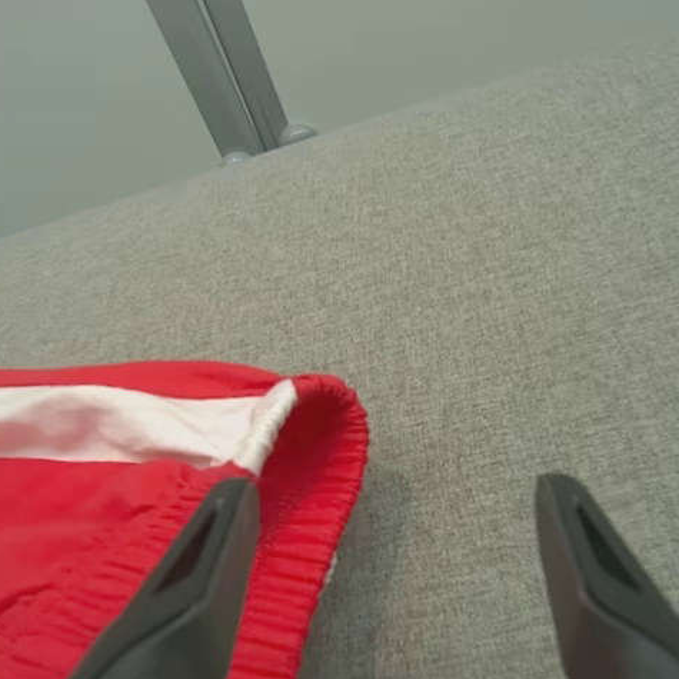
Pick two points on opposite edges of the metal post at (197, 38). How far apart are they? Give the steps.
Real span ≈ 6.7 cm
Opposite edges: (170, 51), (246, 15)
Span in the image = sqrt((246 - 170)^2 + (51 - 15)^2) = 84 px
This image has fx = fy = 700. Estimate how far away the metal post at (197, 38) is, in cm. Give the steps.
Depth = focal length * real span / span in the image = 700 * 6.7 / 84 = 55.8 cm
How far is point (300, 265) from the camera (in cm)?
24.1
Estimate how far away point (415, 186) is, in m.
0.257
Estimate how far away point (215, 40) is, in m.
0.549
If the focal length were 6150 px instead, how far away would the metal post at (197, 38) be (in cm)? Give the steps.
Depth = focal length * real span / span in the image = 6150 * 6.7 / 84 = 490.5 cm
